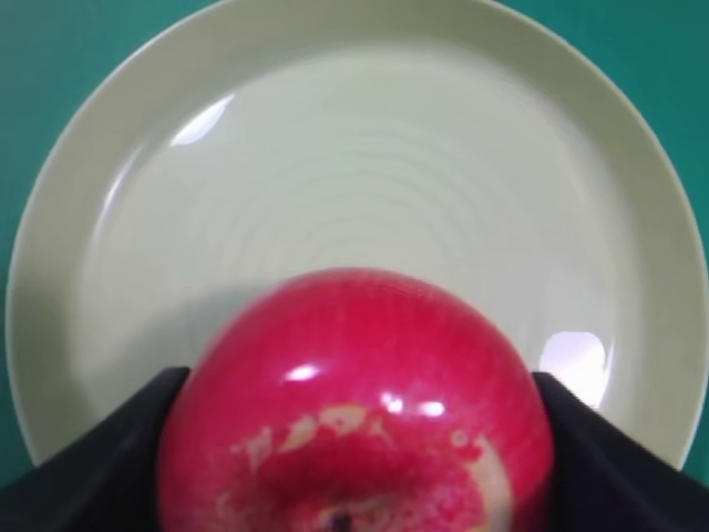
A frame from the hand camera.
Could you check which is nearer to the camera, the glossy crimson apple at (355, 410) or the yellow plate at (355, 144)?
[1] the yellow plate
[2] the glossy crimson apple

[2] the glossy crimson apple

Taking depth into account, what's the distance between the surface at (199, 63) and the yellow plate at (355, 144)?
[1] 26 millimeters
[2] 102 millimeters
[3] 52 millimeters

[3] 52 millimeters

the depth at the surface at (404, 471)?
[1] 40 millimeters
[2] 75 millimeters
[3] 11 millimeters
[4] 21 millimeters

[2] 75 millimeters

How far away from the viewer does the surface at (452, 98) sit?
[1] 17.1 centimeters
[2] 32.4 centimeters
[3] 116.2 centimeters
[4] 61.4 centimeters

[1] 17.1 centimeters

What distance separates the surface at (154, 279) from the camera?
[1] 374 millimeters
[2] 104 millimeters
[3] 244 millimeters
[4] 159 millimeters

[4] 159 millimeters

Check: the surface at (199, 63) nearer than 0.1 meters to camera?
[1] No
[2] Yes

[1] No

